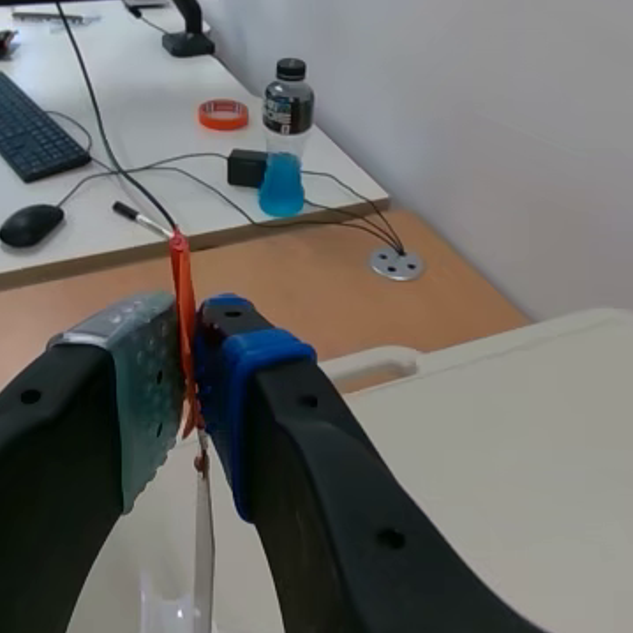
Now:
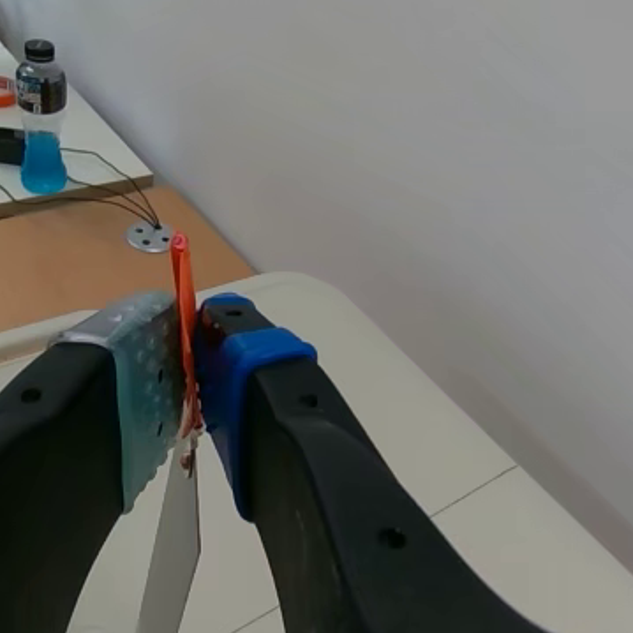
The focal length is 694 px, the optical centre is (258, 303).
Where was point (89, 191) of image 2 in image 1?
[328, 214]
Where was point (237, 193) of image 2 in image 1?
[494, 216]
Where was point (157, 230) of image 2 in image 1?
[402, 256]
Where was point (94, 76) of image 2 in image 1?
[325, 99]
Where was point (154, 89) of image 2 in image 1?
[395, 107]
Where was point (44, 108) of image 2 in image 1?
[293, 128]
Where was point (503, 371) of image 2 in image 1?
out of view
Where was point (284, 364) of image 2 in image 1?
on the gripper
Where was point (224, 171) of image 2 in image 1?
[479, 193]
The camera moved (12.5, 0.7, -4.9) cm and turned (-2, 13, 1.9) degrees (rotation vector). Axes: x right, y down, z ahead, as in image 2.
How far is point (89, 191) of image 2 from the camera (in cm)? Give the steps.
In image 1: (328, 214)
Lens distortion: small
Corrected for the turn = (328, 214) rotated by (2, -13, -1.9) degrees = (166, 189)
Parallax in x = 166 - 89 = 77 px
Pixels from centre = 166 - 258 = -92 px
Depth = (focal length · move right - pixels from centre · move ahead) / parallax = (694 · 12.5 - (-92) · (-4.9)) / 77 = (8675 - 450.8) / 77 = 8224.2 / 77 = 106.8 cm
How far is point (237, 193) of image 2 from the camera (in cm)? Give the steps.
In image 1: (494, 216)
Lens distortion: small
Corrected for the turn = (494, 216) rotated by (2, -13, -1.9) degrees = (326, 191)
Parallax in x = 326 - 237 = 89 px
Pixels from centre = 326 - 258 = 68 px
Depth = (focal length · move right - pixels from centre · move ahead) / parallax = (694 · 12.5 - 68 · (-4.9)) / 89 = (8675 - (-333.2)) / 89 = 9008.2 / 89 = 101.2 cm
